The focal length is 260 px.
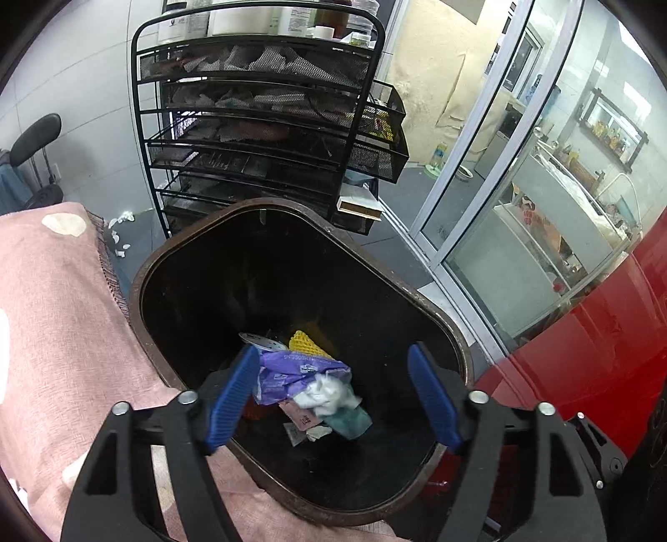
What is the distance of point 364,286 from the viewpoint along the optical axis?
0.866 feet

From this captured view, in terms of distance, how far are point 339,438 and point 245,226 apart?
363mm

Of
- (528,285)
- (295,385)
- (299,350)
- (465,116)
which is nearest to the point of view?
(295,385)

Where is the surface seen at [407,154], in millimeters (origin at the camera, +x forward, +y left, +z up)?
(404, -129, 222)

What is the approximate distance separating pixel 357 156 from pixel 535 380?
914mm

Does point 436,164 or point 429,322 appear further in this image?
point 436,164

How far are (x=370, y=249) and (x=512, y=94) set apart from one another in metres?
1.975

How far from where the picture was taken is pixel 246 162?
0.475 metres

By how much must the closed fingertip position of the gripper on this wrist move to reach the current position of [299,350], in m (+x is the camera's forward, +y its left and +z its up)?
(0.272, 0.057, -0.079)

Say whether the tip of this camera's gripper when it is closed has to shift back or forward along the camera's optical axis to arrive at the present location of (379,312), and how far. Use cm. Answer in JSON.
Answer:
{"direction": "forward", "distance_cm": 14.1}

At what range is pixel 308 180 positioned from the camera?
0.480m

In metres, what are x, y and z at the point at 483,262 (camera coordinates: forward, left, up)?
(0.963, -0.636, 0.076)

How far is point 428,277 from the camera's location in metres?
1.134

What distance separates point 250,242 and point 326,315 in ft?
0.457

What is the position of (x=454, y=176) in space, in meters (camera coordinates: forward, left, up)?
(0.925, -0.501, 0.431)

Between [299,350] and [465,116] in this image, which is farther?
[465,116]

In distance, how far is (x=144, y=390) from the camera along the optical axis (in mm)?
126

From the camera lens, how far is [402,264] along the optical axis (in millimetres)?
1149

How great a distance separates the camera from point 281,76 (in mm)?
305

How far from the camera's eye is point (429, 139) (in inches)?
61.59

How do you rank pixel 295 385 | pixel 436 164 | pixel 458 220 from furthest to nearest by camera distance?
pixel 436 164
pixel 458 220
pixel 295 385

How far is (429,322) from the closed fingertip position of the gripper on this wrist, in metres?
0.136

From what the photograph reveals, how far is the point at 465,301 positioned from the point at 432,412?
42.74 inches

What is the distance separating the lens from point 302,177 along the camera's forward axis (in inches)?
18.93

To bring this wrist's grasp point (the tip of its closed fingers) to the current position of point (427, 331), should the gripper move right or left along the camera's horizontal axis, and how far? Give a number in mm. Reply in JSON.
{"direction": "right", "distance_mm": 91}

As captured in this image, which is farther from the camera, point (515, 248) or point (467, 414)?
point (515, 248)

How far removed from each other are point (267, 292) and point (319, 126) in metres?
0.289
